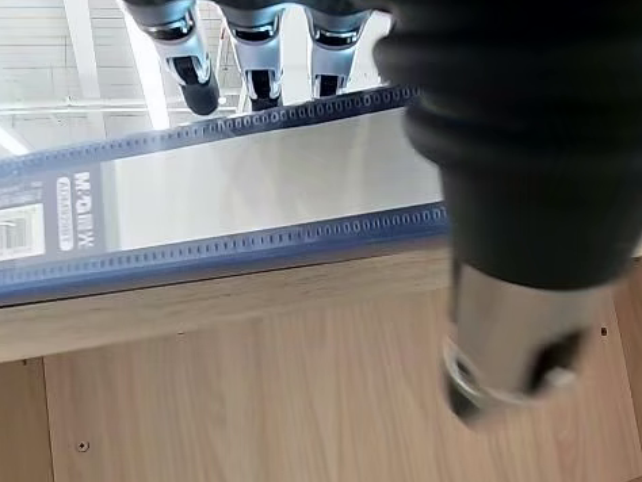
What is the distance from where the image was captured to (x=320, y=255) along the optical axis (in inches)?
3.78

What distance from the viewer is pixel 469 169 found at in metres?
0.065

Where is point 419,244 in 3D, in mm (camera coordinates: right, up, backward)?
(22, -1, -100)

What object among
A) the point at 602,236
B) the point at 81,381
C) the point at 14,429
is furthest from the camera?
the point at 81,381

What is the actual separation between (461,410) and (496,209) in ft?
0.179

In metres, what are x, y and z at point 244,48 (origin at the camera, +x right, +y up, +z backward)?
(-0.025, 0.064, -0.139)

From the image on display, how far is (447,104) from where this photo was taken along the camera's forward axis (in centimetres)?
6.2

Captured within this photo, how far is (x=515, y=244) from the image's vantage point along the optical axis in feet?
0.225

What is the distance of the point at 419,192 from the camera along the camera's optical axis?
0.298 feet

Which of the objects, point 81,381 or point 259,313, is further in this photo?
point 81,381

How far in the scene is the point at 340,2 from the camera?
91 millimetres

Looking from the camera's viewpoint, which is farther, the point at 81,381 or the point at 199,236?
the point at 81,381

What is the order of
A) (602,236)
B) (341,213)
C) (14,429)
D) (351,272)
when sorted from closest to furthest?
(602,236) < (341,213) < (351,272) < (14,429)

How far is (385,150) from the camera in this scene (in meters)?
0.091

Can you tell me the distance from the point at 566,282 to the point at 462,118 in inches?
1.24

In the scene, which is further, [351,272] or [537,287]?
[351,272]

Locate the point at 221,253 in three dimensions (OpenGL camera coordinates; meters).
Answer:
(-0.022, -0.003, -0.093)

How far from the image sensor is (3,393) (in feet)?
1.064

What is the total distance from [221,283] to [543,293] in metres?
0.091

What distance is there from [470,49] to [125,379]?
464mm

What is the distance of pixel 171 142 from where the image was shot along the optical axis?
0.094 m

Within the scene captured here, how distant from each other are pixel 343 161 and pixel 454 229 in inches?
1.14

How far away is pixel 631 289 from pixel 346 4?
22.54 inches
